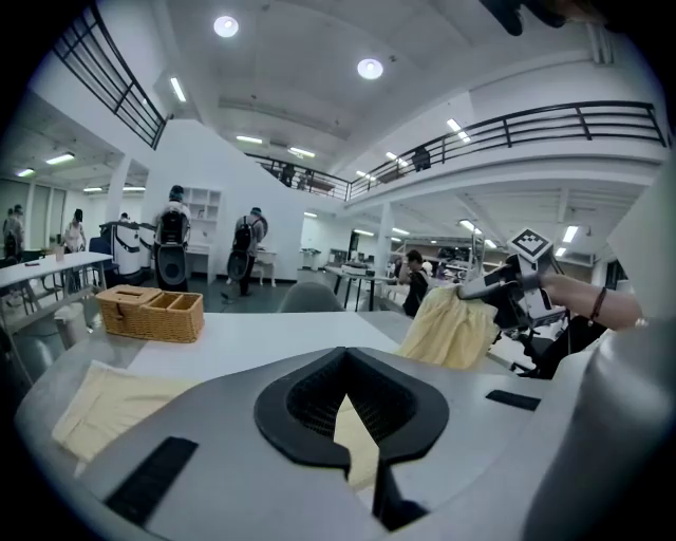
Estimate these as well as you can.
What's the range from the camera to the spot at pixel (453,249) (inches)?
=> 95.6 inches
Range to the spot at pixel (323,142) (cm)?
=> 605.7 centimetres
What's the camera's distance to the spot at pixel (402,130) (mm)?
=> 4202 millimetres
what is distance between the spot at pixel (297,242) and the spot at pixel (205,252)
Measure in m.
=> 2.035 metres
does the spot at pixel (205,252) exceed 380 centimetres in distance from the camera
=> nope
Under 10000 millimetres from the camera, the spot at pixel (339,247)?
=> yep
